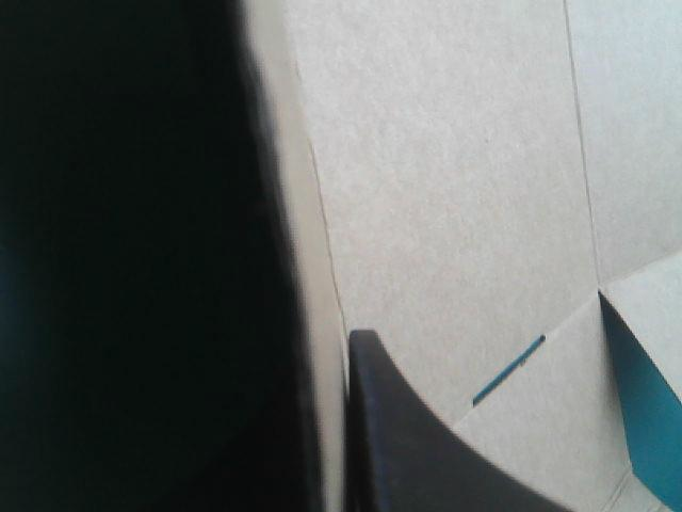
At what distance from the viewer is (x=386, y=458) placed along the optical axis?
0.070 m

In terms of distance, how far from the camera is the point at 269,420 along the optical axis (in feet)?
0.263

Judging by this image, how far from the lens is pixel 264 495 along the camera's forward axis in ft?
0.200

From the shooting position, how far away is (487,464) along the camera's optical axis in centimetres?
6.8

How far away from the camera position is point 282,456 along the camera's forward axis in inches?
2.82

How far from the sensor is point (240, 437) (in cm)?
7.6

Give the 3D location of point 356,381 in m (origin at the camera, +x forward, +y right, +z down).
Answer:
(0.095, 0.003, 0.027)

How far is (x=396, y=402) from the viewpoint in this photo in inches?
3.34

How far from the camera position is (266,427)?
0.257ft

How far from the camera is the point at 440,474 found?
6.5cm
